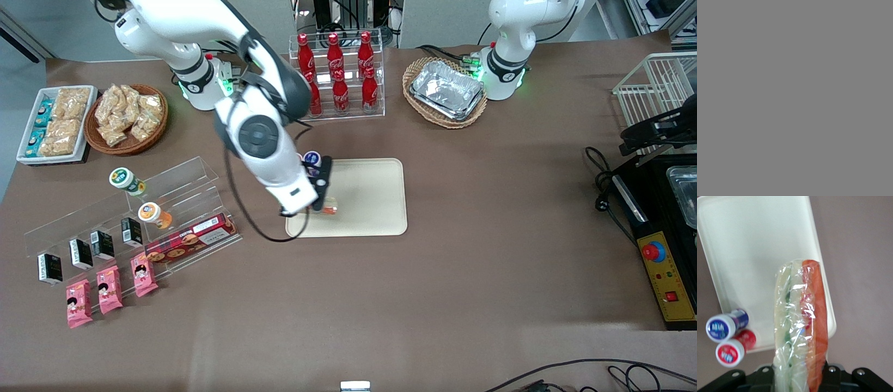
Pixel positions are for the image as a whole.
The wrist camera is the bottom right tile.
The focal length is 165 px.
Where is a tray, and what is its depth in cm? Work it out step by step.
Pixel: (752, 252)
Opposite edges: (712, 278), (821, 254)
Span in the image = √((821 - 712)² + (278 - 254)²) = 112 px
Physical span ≈ 27.1 cm
Depth = focal length · physical span / span in the image = 165 · 27.1 / 112 = 39.9 cm
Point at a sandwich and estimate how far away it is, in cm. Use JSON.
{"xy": [799, 332], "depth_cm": 11.5}
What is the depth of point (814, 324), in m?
0.119
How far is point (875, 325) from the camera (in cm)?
38.7
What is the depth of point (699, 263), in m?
0.396
